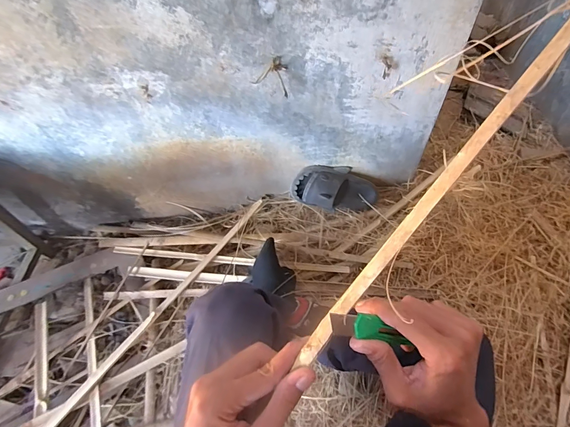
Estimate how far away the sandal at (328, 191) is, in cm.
107.5
